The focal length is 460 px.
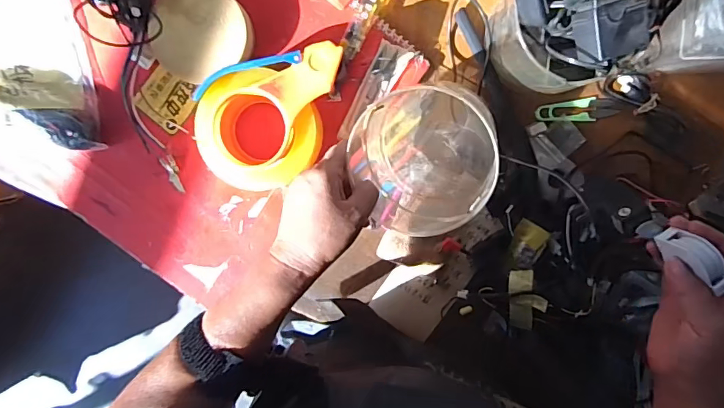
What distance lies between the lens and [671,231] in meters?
0.34

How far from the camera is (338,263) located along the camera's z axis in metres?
0.53

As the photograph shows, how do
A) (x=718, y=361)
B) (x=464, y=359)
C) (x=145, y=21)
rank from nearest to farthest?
(x=718, y=361) → (x=145, y=21) → (x=464, y=359)

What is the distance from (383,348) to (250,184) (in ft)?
0.69

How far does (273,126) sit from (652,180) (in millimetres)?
434

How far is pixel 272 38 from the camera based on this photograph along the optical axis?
50.1 centimetres

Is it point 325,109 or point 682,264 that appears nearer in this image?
point 682,264

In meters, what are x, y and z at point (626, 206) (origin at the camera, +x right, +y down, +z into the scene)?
(0.220, 0.003, 0.366)

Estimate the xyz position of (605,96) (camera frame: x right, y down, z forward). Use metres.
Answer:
(0.274, -0.120, 0.501)

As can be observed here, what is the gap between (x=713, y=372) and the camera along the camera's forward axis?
0.998 ft

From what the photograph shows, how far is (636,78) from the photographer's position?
0.48m

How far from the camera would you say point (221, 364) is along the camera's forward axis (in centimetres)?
33.4

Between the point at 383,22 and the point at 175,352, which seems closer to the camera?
the point at 175,352

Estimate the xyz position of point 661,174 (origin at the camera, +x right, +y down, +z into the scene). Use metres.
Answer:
(0.342, -0.033, 0.501)

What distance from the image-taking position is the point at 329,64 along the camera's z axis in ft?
1.47

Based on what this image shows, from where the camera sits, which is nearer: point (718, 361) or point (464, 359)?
point (718, 361)

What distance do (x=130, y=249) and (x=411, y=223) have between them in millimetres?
328

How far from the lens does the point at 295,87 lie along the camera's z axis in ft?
1.47

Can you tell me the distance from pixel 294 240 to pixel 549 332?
0.33 metres

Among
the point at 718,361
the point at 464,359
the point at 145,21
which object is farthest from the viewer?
the point at 464,359

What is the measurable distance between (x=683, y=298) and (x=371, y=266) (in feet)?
1.02

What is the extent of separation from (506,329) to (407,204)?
18.7 cm

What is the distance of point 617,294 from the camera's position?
19.04 inches
